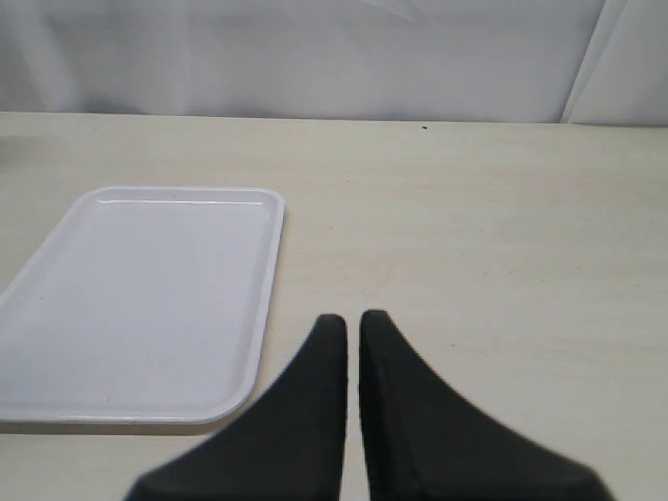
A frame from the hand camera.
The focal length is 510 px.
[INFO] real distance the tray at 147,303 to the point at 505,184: 392 millimeters
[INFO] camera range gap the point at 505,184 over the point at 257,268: 128 millimeters
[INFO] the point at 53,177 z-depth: 571 millimeters
